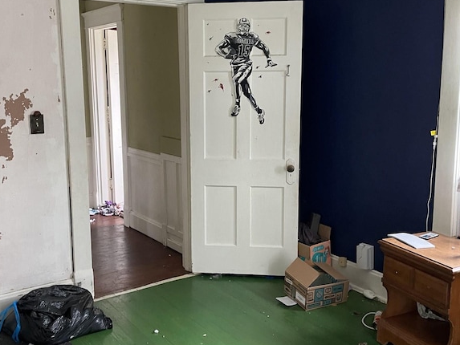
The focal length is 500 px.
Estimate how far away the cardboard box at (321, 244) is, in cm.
394.9
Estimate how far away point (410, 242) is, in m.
2.89
